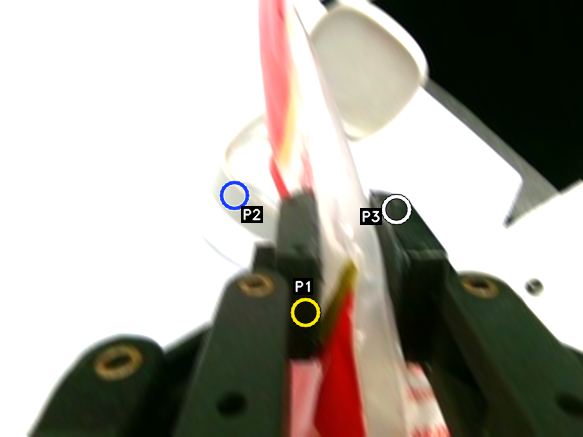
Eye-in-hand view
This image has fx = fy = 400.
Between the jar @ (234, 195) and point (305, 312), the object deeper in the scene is the jar @ (234, 195).
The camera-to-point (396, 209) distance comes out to 0.10 metres.
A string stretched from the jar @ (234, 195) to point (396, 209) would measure 0.15 metres.
